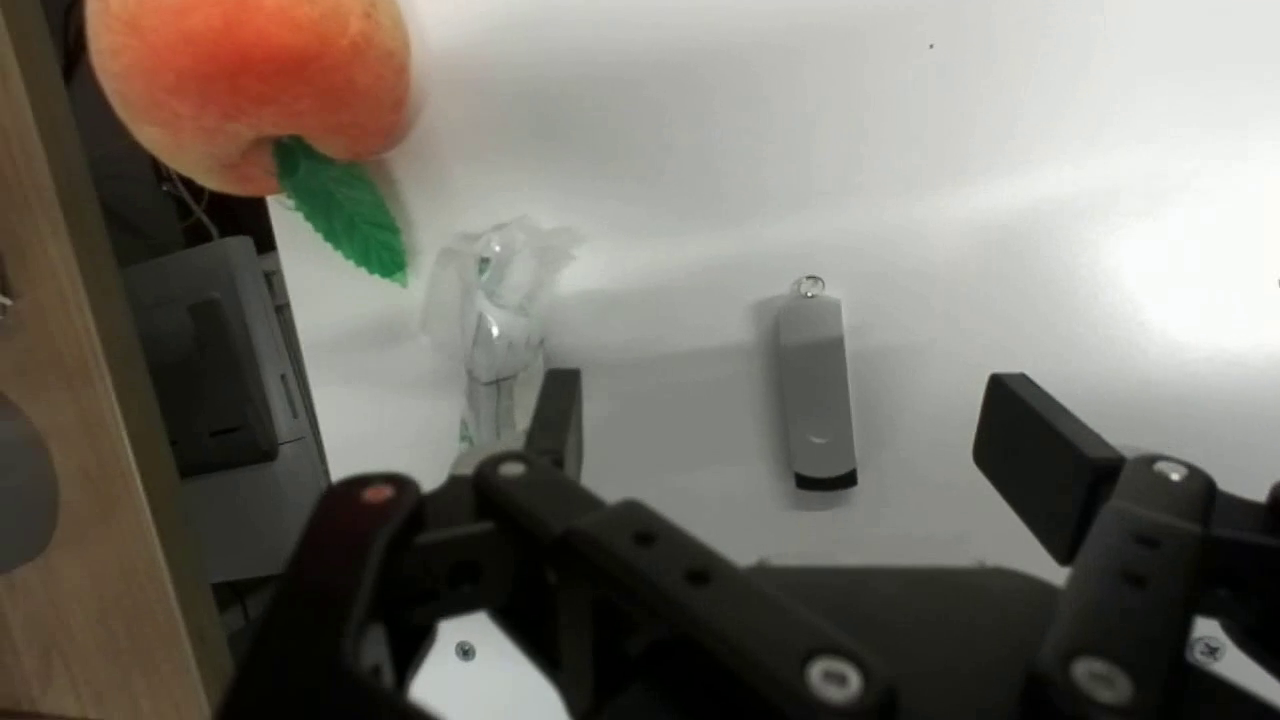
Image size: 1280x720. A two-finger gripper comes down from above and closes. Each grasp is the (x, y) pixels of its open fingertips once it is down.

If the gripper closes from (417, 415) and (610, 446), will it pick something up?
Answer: No

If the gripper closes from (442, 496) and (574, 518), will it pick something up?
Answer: No

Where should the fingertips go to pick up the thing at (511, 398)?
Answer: [[441, 353], [579, 369]]

